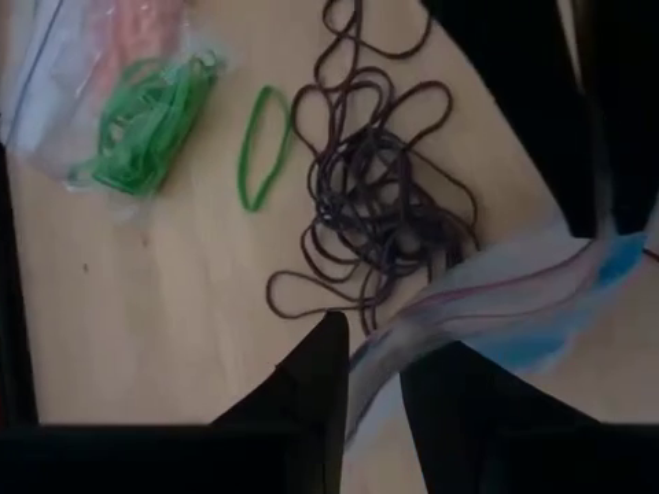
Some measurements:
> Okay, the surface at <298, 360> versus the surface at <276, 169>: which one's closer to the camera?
surface at <298, 360>
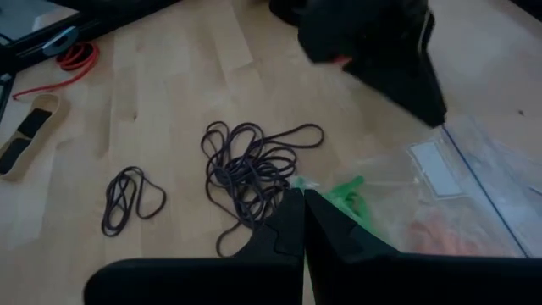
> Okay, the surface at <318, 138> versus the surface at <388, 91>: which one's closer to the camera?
surface at <388, 91>
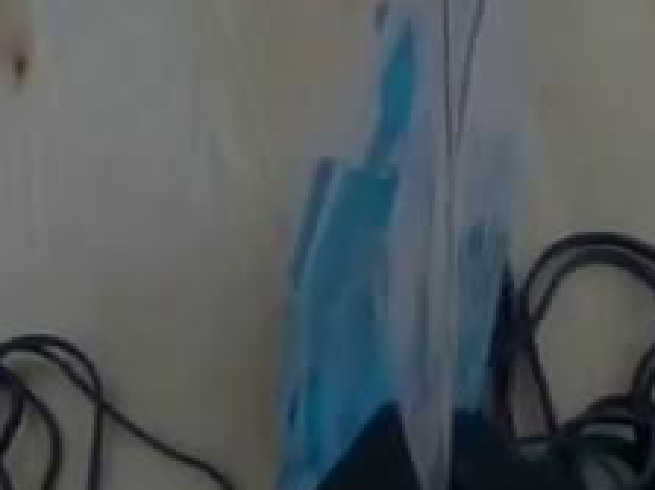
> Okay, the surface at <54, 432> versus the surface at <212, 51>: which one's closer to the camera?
surface at <54, 432>
